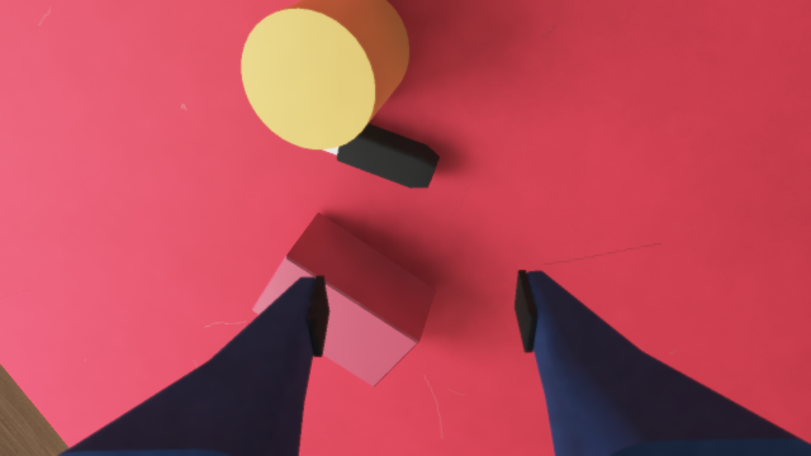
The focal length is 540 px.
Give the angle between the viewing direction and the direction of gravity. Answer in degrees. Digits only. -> 35
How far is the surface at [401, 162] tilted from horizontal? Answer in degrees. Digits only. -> 0
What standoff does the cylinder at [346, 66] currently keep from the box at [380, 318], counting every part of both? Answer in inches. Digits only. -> 2
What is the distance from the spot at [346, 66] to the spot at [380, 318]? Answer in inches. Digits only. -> 4
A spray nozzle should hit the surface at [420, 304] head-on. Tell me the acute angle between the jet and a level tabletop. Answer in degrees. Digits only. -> 0
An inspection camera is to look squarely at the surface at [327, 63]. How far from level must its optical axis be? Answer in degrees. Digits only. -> 90
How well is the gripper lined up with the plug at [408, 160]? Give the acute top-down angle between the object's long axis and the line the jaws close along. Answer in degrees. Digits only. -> 18
